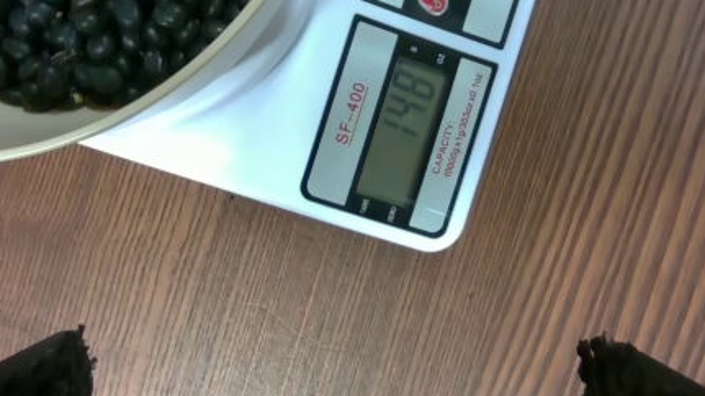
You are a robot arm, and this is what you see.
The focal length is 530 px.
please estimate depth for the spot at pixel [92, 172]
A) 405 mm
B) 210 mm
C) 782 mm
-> B)
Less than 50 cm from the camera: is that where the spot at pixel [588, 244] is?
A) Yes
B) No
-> A)
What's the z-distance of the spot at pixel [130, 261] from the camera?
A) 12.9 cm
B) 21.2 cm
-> B)
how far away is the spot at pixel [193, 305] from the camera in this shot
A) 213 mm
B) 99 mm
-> A)
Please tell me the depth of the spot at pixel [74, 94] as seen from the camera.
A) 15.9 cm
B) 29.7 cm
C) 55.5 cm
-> A)
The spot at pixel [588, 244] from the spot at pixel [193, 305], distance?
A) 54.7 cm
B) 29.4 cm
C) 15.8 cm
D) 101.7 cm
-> C)
